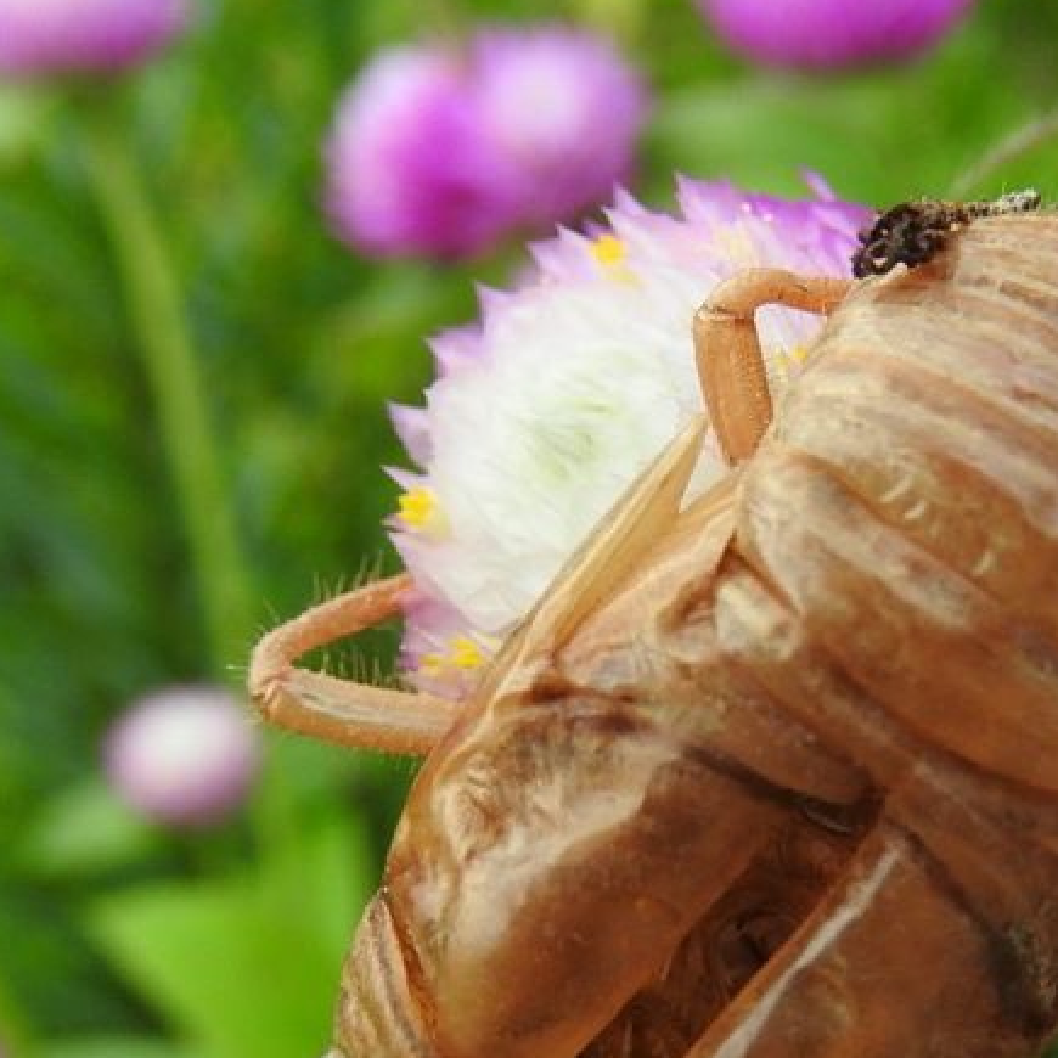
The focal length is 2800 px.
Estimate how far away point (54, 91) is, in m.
0.163
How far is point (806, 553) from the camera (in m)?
0.066
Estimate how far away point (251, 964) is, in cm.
13.7
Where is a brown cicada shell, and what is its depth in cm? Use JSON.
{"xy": [789, 777], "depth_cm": 6.7}
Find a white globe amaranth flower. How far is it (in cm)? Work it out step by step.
Position in the image: (575, 397)
Endpoints: (404, 667), (750, 193)
Apparent span = sqrt((750 - 404)^2 + (667 - 193)^2) = 587 px
Physical span: about 1.6 cm
Depth = focal length * physical span / apparent span = 2800 * 1.6 / 587 = 7.6 cm
